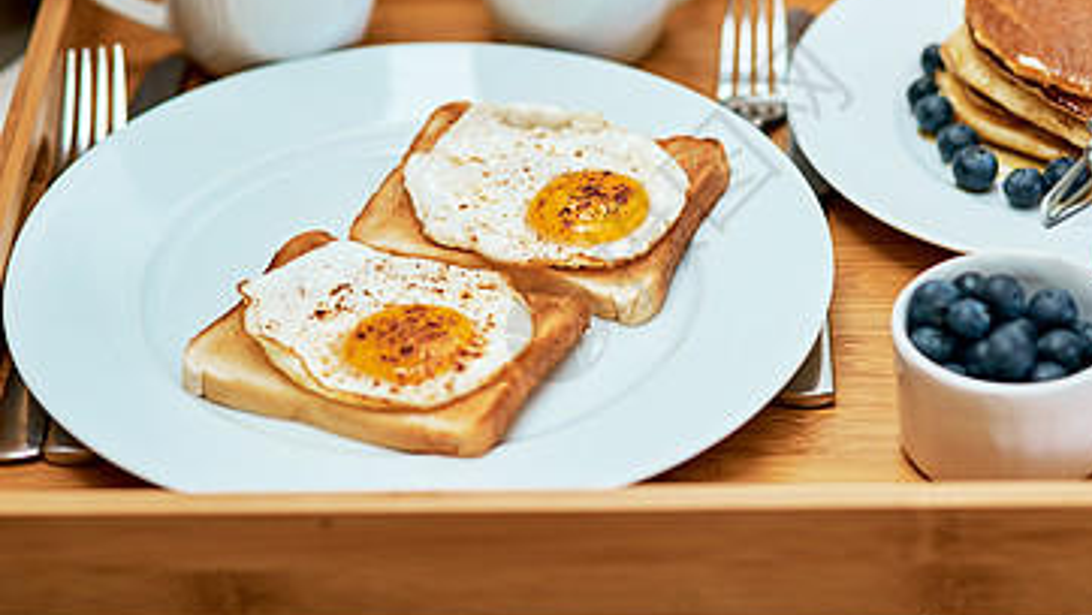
The silver knife at (x=140, y=104) measures 0.6 inches across.
From where the picture was taken, the silver fork at (x=767, y=110) is about 35.8 inches away.
